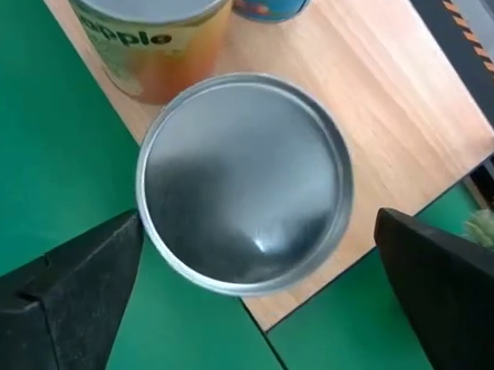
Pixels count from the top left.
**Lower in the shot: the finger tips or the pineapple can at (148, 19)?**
the finger tips

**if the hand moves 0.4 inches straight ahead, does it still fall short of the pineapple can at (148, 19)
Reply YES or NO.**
YES

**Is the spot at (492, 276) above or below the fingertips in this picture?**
below

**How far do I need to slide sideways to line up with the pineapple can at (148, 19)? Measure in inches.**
1.4 left

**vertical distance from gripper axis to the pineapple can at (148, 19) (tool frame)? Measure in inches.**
2.3 up

